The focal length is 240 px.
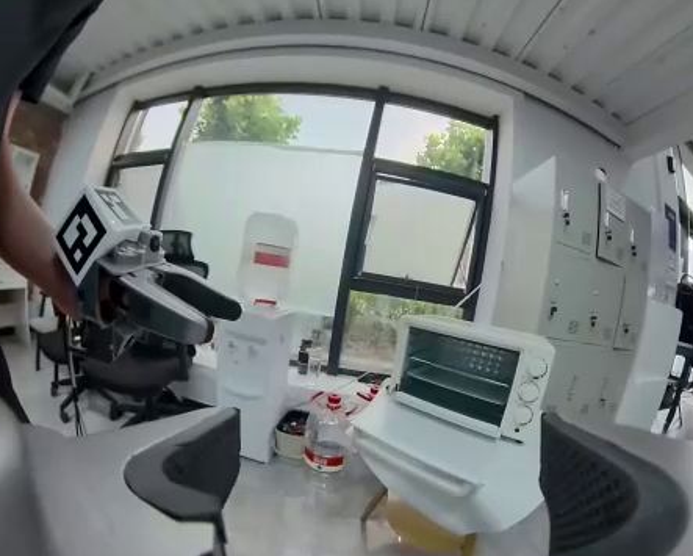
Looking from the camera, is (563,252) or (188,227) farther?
(188,227)

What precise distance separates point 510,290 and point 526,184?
638mm

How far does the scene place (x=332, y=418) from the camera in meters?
1.033

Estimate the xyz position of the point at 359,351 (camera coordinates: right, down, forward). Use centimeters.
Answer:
(8.8, 55.6, 174.2)

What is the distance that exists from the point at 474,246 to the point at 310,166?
1376 millimetres

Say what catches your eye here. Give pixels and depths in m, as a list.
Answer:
- oven (477, 373): 0.563 m

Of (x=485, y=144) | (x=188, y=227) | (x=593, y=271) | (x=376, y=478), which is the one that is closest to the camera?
(x=593, y=271)

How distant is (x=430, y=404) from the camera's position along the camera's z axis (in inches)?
23.70

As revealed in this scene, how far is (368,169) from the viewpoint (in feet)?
5.348

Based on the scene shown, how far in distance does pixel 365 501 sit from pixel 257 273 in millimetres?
1286

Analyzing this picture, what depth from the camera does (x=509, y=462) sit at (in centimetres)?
37.3

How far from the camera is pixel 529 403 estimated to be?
42.2 centimetres

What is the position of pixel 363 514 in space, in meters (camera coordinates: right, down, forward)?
(0.040, 1.088, 0.801)

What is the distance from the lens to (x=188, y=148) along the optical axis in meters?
1.914

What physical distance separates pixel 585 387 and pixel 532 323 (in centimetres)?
55.0

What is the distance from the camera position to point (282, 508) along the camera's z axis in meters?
0.830

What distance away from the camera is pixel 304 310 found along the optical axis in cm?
172.9

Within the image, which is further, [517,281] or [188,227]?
[188,227]
